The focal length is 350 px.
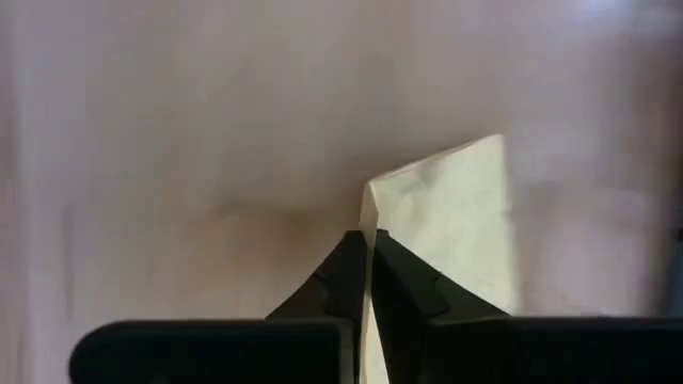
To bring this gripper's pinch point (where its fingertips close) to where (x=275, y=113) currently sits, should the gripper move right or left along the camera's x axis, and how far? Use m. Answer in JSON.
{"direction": "left", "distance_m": 0.032}

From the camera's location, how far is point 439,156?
132mm

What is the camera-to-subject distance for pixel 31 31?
98 mm

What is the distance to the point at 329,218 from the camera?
0.411 feet

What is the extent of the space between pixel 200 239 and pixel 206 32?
0.067 m

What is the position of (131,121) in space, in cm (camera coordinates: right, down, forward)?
(-6.4, -2.2, 10.7)

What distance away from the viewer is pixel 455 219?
0.135m

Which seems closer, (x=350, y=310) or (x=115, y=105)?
(x=350, y=310)

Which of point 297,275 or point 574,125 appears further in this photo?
point 574,125

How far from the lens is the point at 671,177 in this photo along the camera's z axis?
0.162m

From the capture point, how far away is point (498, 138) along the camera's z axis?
138 millimetres

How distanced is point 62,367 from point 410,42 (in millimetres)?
160

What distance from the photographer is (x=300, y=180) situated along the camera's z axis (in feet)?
0.398

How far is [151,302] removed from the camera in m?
0.114

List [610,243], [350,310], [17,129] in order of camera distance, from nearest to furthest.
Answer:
1. [350,310]
2. [17,129]
3. [610,243]

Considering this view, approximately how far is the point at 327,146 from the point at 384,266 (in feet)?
0.174

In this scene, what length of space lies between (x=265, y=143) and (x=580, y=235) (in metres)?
0.142

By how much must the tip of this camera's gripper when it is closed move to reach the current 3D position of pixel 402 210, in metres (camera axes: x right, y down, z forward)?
(0.013, -0.011, 0.020)

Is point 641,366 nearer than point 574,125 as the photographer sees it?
Yes

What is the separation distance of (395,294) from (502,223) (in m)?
0.086

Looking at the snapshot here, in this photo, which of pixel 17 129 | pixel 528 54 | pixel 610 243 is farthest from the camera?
pixel 610 243

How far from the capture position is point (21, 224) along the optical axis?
0.103 m

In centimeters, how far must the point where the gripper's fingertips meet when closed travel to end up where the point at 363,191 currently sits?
2.6

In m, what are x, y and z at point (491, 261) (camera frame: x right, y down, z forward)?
(0.063, 0.029, 0.143)

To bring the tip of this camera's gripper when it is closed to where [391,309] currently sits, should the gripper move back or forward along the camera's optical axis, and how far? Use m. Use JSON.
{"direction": "back", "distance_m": 0.028}

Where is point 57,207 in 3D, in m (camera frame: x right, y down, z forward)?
(-0.086, 0.005, 0.105)

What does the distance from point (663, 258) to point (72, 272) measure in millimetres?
249
